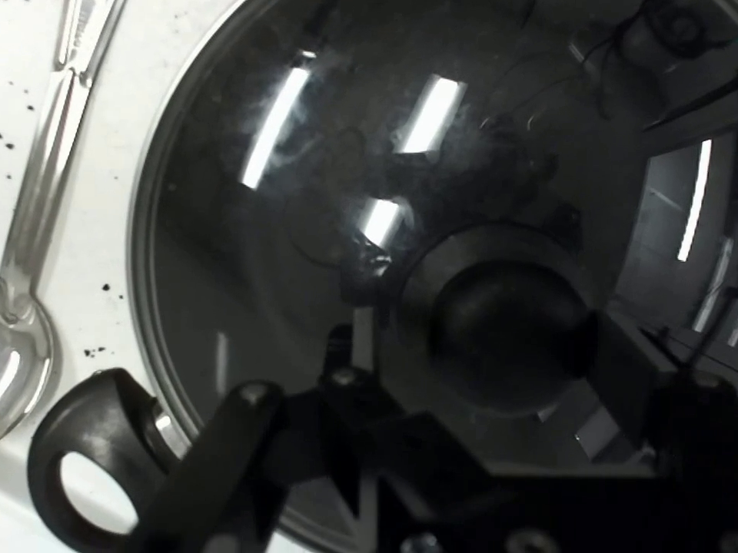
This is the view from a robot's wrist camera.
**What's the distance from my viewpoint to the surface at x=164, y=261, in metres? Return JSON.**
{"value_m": 0.191}

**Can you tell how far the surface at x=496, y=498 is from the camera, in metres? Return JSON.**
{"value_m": 0.082}

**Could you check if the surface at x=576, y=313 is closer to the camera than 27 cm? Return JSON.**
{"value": true}

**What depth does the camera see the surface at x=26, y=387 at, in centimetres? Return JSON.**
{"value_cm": 33.4}

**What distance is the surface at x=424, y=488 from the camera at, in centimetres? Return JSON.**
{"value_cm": 8.5}

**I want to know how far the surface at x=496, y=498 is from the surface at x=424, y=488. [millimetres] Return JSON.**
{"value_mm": 11}

